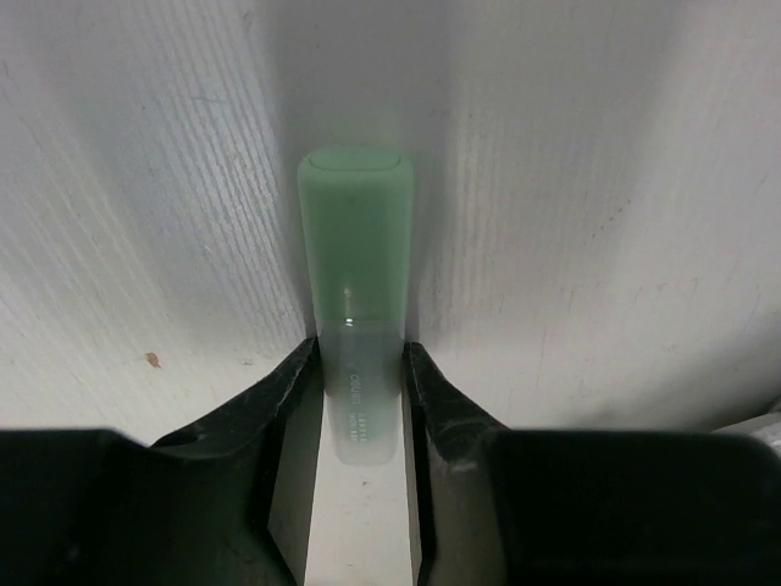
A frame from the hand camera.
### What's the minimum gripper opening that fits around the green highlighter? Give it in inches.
1.0

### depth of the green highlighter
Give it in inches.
4.1

